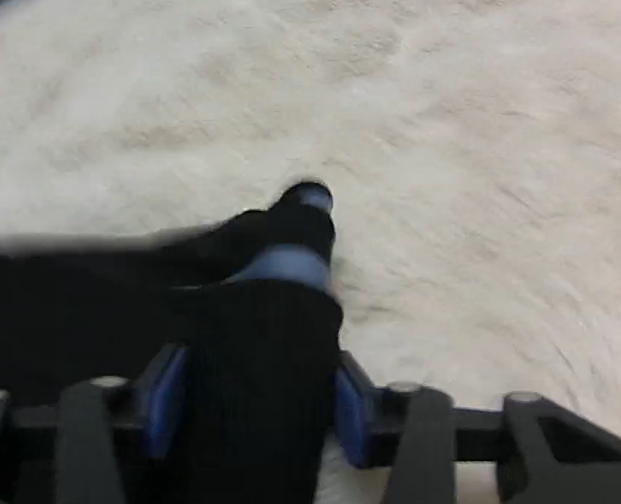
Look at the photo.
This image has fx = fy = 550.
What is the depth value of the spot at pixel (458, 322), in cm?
approx. 17.5 centimetres
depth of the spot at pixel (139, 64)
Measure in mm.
approx. 348 millimetres
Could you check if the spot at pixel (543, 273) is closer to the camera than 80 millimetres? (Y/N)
N
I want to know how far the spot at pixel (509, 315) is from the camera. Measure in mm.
approx. 173 millimetres
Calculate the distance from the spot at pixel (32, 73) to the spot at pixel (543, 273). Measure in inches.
approx. 15.8 inches
